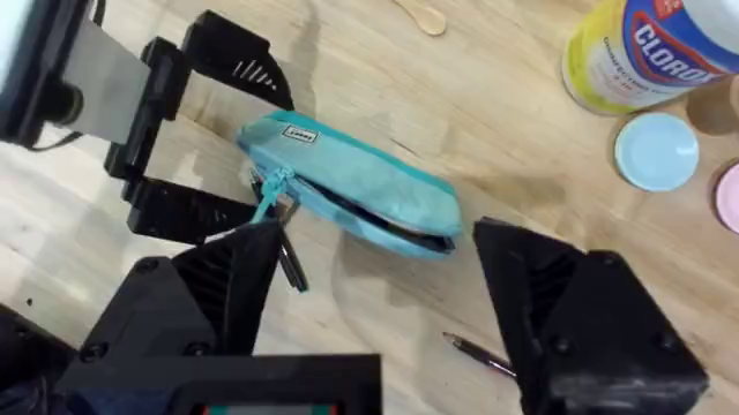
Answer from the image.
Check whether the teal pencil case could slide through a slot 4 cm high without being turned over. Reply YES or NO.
NO.
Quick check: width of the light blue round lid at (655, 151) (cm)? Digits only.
8.0
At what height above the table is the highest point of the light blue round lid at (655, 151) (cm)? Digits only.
1.5
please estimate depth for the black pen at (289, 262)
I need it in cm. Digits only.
45.1
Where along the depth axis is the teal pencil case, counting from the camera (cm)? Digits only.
36.5
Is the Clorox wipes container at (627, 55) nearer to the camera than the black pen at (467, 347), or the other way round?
Clorox wipes container
